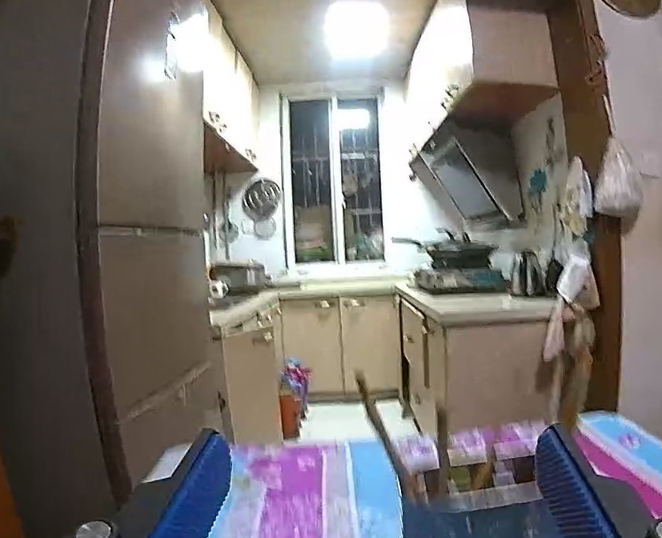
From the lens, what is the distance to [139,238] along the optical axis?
3.207ft

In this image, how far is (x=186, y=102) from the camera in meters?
1.221

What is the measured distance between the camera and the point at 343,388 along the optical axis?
3.276 metres

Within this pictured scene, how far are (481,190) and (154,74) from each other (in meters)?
1.911

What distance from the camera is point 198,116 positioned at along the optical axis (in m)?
1.317

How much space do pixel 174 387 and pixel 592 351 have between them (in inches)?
54.50

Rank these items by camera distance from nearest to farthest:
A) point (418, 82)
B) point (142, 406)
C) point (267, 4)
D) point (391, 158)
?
point (142, 406)
point (267, 4)
point (418, 82)
point (391, 158)

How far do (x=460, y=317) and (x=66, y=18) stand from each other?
1549 millimetres

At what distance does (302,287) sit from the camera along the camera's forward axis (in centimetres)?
339.5

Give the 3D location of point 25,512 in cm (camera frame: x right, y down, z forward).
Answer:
(-70.8, 52.7, 85.7)

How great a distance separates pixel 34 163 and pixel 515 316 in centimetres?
160.6

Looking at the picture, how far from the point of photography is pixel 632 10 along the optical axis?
1.413 metres

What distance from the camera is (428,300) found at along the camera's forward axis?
216.8cm

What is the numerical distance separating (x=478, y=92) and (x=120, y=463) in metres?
1.814

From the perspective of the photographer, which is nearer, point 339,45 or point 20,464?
point 20,464

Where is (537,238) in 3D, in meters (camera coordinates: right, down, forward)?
(0.950, -0.151, 2.144)

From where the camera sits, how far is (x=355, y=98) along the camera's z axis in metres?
3.734

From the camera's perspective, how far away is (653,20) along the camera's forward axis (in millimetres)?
1417

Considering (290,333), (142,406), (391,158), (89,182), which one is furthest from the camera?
(391,158)

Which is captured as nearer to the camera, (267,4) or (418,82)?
(267,4)

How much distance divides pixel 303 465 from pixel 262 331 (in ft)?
4.568

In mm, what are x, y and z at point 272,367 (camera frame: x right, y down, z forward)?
(-261, 432, 2139)

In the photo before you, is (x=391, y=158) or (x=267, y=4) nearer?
(x=267, y=4)
